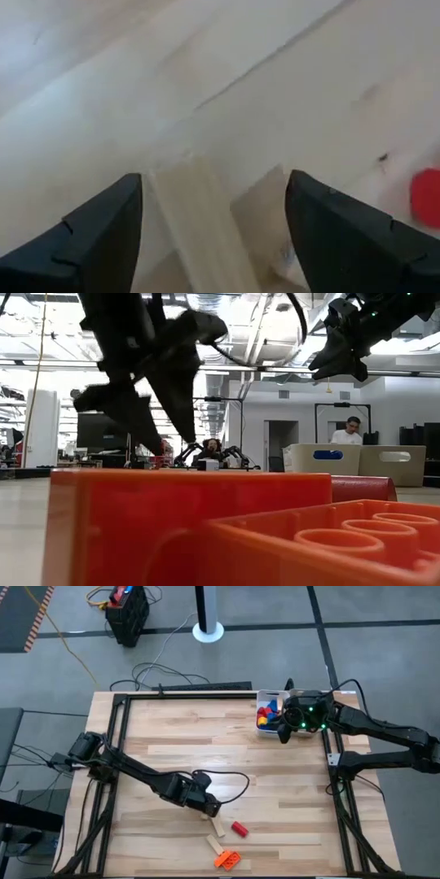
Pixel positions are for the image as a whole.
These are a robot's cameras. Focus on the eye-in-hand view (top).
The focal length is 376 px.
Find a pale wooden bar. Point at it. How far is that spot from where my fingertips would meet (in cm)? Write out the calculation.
Where the fingertips would meet: at (212, 192), depth ≈ 11.0 cm
Pale wooden bar: at (202, 245), depth ≈ 15.8 cm
Ahead = object depth - fingertip depth = 15.8 - 11.0 = 4.8 cm
Right of the fingertips ≈ 0.0 cm
Down from the fingertips ≈ 3.1 cm
Straight-line distance = √(ahead² + right² + down²) = √(4.8² + 0.0² + 3.1²) = 5.7 cm
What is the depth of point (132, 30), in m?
0.155
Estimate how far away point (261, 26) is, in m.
0.171
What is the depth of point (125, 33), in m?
0.154
